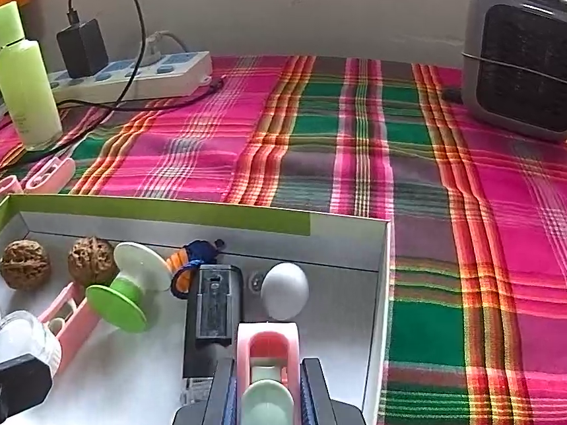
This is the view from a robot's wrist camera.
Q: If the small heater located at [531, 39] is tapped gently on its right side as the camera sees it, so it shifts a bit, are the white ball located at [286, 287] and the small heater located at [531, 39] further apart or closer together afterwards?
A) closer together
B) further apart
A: A) closer together
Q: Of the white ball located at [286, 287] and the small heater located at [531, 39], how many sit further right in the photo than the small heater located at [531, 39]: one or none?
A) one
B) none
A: B) none
